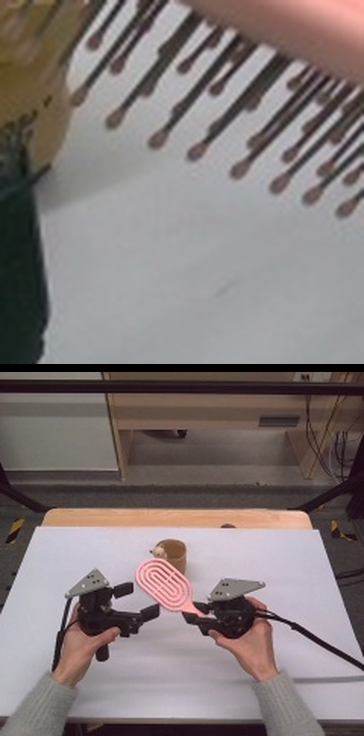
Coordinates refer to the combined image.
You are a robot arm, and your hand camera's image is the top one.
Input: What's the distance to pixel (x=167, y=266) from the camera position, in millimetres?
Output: Around 274 millimetres.
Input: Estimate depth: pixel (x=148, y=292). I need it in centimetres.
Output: About 26.5 centimetres from the camera.
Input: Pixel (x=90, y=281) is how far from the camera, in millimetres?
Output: It's 264 millimetres away.
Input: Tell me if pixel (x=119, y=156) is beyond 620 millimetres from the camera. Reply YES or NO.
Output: NO.
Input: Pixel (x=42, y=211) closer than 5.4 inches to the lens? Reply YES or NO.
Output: NO.
